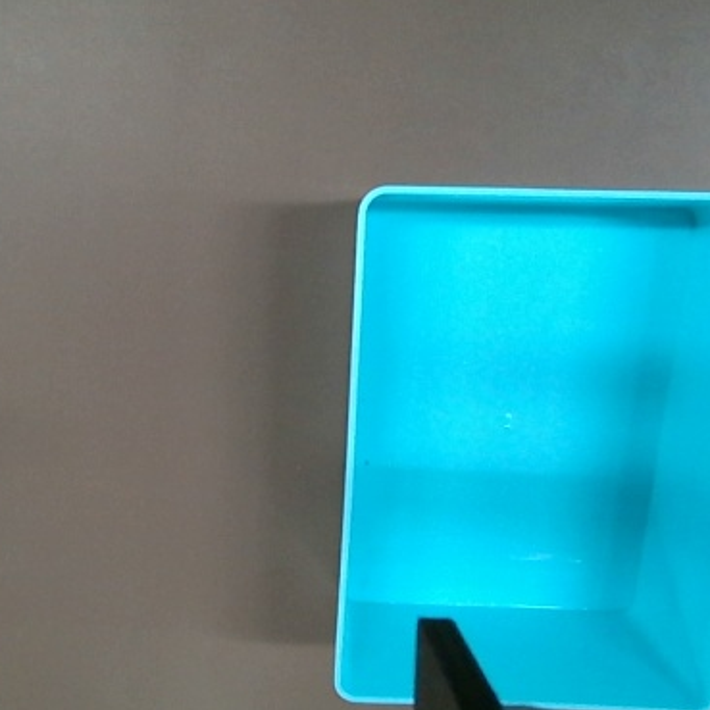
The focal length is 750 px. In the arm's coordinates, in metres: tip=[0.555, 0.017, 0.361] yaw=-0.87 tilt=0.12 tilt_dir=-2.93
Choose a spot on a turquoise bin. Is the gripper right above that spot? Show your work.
Turquoise bin: pixel (570, 355)
Spot straight below the gripper: (262, 331)
Error right in the picture ≈ 0.211 m
Error up in the picture ≈ -0.015 m
Picture right, in the arm's axes = (cos(yaw), sin(yaw)) = (cos(-0.87), sin(-0.87)) = (0.645, -0.764)
Picture up, in the arm's axes = (-sin(yaw), cos(yaw)) = (0.764, 0.645)
Move = error right × picture right + error up × picture up = 0.211 × (0.645, -0.764) + (-0.015) × (0.764, 0.645) = (0.125, -0.171) m
Target = tip + move = (0.555, 0.017) + (0.125, -0.171) = (0.680, -0.154) m
Distance to move = √(0.125² + (-0.171)²) = 0.212 m
Lined up (within 0.02 m)? 0.212 ≥ 0.02, so no
